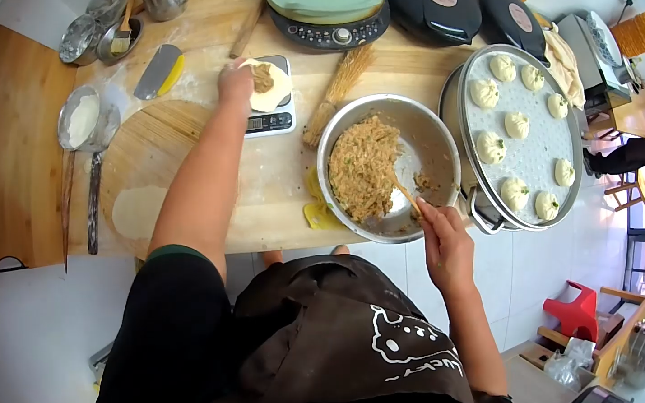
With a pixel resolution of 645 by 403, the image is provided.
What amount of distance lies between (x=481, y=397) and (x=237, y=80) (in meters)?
0.577

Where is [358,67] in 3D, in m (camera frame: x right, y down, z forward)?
(0.081, -0.295, 0.556)

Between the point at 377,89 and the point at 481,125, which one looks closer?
the point at 481,125

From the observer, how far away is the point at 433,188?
529 mm

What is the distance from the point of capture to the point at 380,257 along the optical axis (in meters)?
1.448

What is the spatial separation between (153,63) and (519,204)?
0.910 m

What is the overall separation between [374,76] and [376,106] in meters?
0.114

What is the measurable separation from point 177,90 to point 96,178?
11.56 inches

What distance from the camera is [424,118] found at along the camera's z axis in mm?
496

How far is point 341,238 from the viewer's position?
0.554 meters

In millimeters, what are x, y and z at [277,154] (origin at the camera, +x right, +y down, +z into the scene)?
(-90, -96, 552)

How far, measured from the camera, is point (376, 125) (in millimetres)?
552

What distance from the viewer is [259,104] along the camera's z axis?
0.508 metres

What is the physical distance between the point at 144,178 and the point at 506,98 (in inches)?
33.53

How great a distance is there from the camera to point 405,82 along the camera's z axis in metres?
0.583

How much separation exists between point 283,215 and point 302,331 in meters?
0.331

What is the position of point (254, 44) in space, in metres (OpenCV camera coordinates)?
(-0.154, -0.364, 0.553)

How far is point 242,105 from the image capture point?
0.396 m

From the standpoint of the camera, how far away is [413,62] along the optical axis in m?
0.586
